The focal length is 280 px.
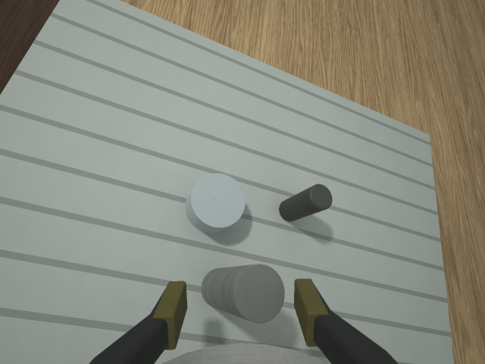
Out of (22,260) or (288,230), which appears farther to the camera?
(288,230)

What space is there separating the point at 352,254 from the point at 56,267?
240 millimetres

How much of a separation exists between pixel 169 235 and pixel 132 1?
0.227m

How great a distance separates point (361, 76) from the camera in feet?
1.155

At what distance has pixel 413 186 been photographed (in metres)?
0.320

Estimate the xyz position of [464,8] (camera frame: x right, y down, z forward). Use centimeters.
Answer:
(42.6, -33.1, 52.7)

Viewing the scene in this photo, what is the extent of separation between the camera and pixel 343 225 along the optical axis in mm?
267

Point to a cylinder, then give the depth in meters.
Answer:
(245,291), 0.138 meters

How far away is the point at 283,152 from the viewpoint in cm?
26.9

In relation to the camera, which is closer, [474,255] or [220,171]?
[220,171]

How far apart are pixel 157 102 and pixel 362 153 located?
22.1 centimetres

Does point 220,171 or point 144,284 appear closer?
point 144,284

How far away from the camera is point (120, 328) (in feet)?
0.589

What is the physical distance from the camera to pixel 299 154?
275 mm

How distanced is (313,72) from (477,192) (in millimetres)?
269

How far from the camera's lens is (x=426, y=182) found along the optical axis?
1.083 ft

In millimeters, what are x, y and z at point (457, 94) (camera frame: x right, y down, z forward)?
(328, -134, 421)

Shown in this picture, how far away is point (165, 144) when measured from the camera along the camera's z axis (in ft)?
0.752
